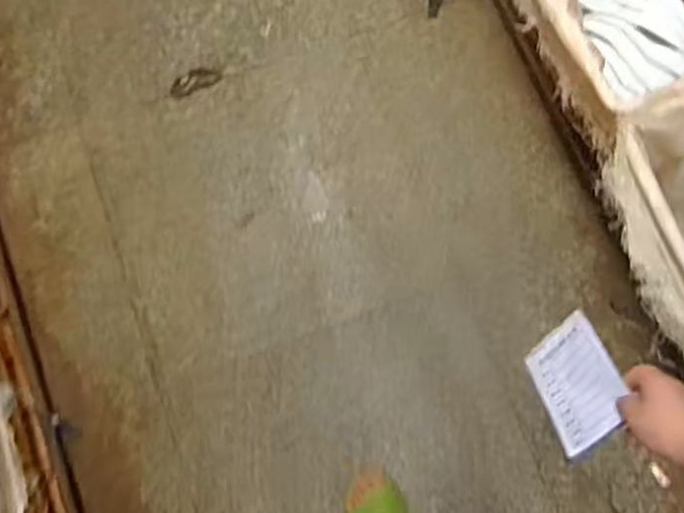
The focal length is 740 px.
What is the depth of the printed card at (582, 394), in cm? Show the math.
Endpoints: (548, 333), (604, 437)
Physical size ≈ 12.1 cm
Size in the image = √((604 − 548)² + (437 − 333)²) = 118 px
Depth = focal length × physical size / size in the image = 740 × 12.1 / 118 = 75.9 cm
